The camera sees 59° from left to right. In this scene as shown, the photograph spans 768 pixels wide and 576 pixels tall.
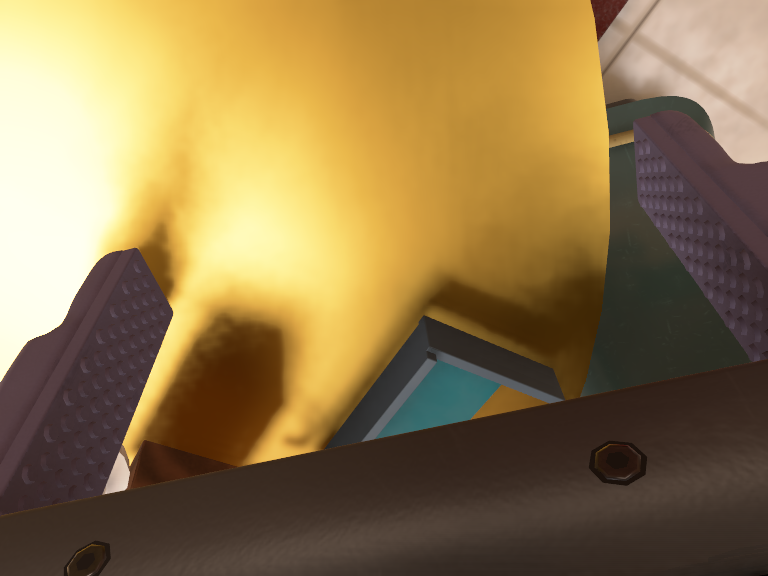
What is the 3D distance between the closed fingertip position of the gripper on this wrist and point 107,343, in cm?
6.3

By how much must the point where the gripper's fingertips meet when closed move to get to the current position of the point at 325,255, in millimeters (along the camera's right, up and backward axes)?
(-40, 8, -310)

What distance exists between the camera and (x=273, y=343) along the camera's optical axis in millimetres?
505

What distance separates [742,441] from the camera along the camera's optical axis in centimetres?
5.7

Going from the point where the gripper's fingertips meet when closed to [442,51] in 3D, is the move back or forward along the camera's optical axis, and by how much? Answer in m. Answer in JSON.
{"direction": "forward", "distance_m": 0.232}

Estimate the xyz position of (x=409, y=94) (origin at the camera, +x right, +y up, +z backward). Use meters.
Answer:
(0.015, 0.114, -0.398)

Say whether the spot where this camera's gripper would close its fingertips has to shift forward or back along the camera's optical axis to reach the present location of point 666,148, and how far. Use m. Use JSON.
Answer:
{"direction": "back", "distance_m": 0.027}

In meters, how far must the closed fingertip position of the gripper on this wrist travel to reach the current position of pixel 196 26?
0.270

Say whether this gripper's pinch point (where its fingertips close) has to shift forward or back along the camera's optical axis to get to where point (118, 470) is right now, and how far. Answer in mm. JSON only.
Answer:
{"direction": "forward", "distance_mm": 213}

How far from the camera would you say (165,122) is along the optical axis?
0.398m

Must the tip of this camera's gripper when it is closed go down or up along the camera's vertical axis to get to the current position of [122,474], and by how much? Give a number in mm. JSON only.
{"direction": "down", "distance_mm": 116}

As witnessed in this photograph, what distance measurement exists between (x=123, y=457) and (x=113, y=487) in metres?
0.022

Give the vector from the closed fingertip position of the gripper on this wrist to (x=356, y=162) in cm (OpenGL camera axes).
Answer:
(-1.7, 6.4, -27.0)

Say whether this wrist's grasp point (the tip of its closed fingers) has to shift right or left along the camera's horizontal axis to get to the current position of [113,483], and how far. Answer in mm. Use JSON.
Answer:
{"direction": "left", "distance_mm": 148}

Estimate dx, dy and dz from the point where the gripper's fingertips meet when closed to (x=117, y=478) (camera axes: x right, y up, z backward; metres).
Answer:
(-0.145, -0.118, -0.215)

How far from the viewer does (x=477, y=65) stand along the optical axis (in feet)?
1.282

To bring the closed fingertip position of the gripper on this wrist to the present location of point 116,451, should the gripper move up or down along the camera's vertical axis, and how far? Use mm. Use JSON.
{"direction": "down", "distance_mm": 45}

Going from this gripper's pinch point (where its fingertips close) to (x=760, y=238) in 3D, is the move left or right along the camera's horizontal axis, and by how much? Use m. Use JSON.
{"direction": "right", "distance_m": 0.054}
